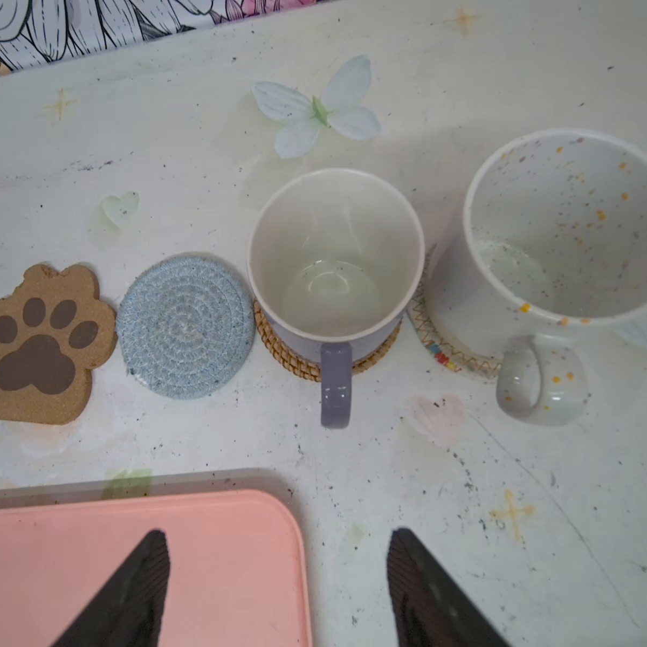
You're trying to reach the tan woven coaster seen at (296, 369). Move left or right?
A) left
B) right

B) right

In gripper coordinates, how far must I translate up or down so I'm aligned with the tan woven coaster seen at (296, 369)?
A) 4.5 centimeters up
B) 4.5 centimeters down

B) 4.5 centimeters down

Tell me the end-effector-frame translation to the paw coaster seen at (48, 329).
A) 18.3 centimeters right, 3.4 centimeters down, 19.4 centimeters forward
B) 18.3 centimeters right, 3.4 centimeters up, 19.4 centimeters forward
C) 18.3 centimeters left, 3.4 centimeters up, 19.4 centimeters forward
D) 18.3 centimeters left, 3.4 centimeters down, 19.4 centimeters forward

D) 18.3 centimeters left, 3.4 centimeters down, 19.4 centimeters forward

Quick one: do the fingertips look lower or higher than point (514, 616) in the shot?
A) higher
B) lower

A) higher

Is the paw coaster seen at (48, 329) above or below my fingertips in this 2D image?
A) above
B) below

A) above

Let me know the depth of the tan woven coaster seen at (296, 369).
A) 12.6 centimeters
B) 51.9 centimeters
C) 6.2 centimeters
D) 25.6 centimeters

D) 25.6 centimeters

